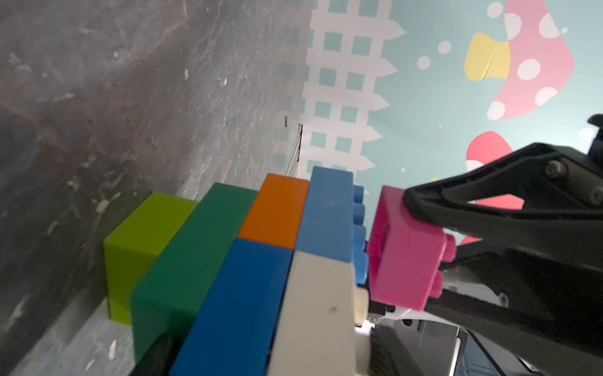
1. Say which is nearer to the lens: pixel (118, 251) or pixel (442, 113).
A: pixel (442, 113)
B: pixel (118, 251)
B
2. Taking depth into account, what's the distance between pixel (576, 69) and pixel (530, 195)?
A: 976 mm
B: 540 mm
B
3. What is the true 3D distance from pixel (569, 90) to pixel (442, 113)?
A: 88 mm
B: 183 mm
B
